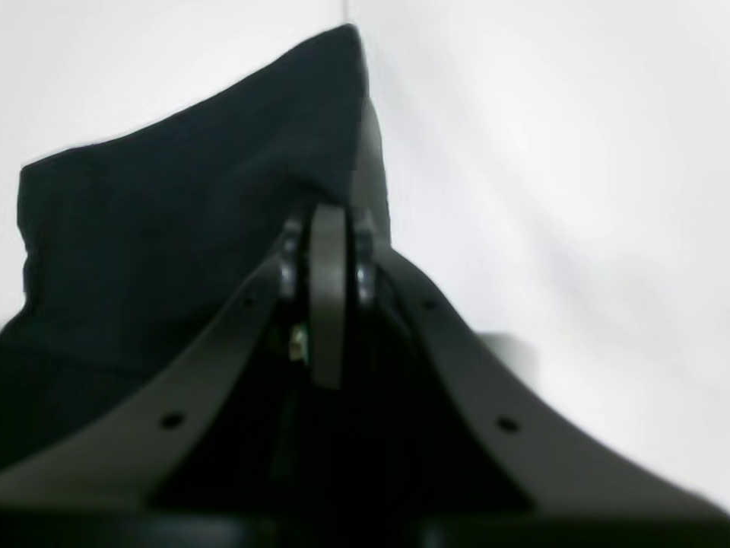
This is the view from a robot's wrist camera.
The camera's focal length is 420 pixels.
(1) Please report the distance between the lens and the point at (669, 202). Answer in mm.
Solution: about 143 mm
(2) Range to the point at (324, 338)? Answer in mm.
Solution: about 96 mm
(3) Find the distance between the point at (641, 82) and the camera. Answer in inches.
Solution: about 5.8 in
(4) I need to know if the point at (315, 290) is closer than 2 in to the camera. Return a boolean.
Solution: false
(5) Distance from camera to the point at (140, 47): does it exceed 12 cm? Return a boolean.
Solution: true
